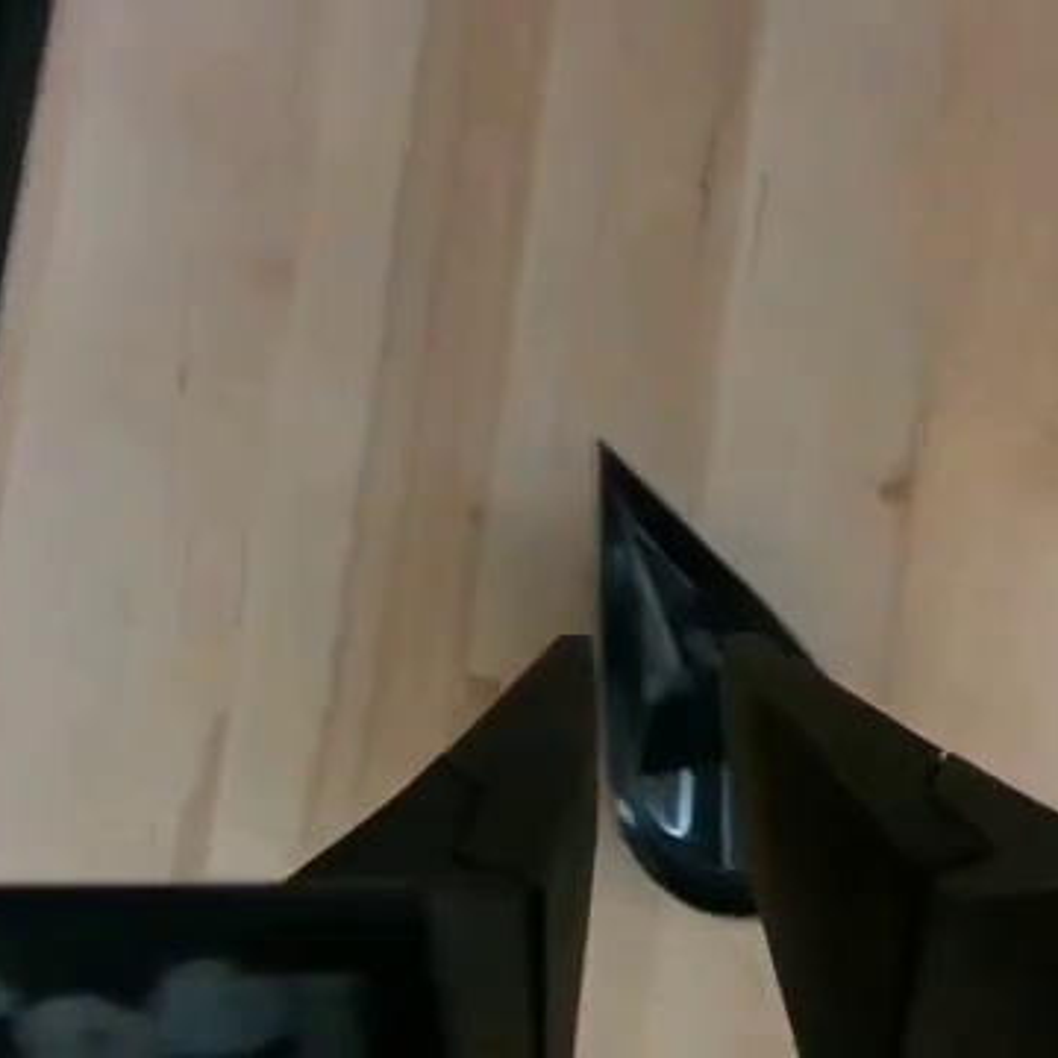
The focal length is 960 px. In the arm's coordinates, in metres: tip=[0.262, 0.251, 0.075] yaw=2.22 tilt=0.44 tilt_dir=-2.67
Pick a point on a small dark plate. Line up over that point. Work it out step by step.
Small dark plate: at (662, 692)
Where the gripper would land: (616, 648)
Error right in the picture ~ 0.009 m
Error up in the picture ~ -0.008 m
Picture right, in the arm's axes = (cos(yaw), sin(yaw)) = (cos(2.22), sin(2.22)) = (-0.605, 0.797)
Picture up, in the arm's axes = (-sin(yaw), cos(yaw)) = (-0.797, -0.605)
Move = error right * picture right + error up * picture up = 0.009 * (-0.605, 0.797) + (-0.008) * (-0.797, -0.605) = (0.001, 0.012) m
Goal = tip + move = (0.262, 0.251) + (0.001, 0.012) = (0.263, 0.263) m
Length of the move = sqrt(0.001**2 + 0.012**2) = 0.012 m
Lined up to begin with (within 0.02 m)? 0.012 < 0.02, so yes
